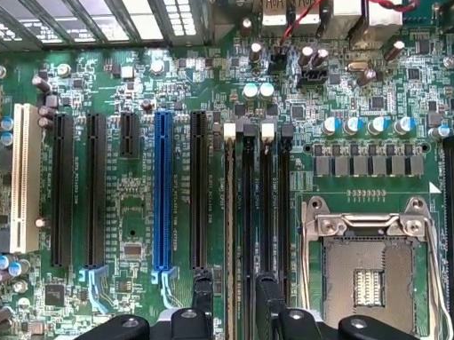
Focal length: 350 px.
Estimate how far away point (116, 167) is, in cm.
20.8
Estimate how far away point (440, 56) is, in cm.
19.9
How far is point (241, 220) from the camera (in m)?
0.199
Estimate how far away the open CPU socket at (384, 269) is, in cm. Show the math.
True size ≈ 7.4 cm
Edge pixels: (301, 269), (439, 269)
Size in pixels = 439 - 301 = 138 px
Depth = focal length × true size / size in pixels = 350 × 7.4 / 138 = 18.8 cm
